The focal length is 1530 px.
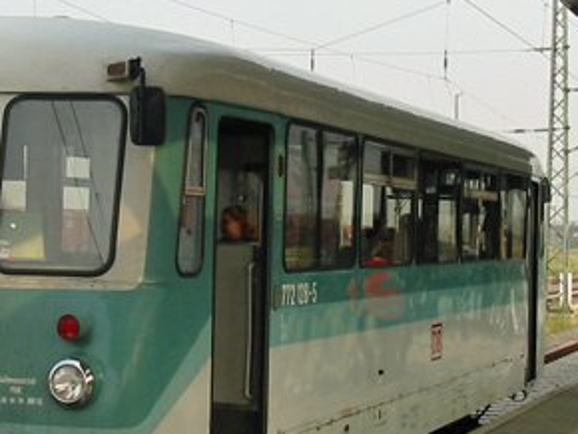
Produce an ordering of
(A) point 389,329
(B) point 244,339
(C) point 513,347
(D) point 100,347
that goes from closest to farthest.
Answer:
(D) point 100,347 → (B) point 244,339 → (A) point 389,329 → (C) point 513,347

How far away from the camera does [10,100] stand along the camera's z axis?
7.64m

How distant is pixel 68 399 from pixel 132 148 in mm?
1276

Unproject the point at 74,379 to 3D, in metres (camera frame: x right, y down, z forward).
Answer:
(-1.02, 0.77, 7.26)

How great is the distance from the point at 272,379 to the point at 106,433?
5.85 feet

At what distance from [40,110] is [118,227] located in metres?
0.73

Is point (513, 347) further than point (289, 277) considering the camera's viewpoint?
Yes

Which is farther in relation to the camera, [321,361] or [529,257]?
[529,257]

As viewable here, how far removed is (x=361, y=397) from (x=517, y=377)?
6422 millimetres

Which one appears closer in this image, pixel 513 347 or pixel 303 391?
pixel 303 391

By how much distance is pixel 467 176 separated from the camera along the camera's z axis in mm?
13782

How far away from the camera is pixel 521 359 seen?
671 inches

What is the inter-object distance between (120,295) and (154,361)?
37cm

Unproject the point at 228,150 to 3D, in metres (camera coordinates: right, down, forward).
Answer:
(-0.35, -0.38, 8.74)

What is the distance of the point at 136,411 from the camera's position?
733cm

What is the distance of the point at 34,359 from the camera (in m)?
7.36

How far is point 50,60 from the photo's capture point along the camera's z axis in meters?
7.65

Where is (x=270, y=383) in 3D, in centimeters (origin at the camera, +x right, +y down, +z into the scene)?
(-11, 95, 883)

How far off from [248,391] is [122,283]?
62.9 inches

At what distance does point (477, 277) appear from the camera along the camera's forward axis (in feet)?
47.1

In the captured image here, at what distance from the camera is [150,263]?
754 cm

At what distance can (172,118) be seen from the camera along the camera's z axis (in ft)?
25.5

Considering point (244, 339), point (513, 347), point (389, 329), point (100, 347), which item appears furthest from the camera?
point (513, 347)
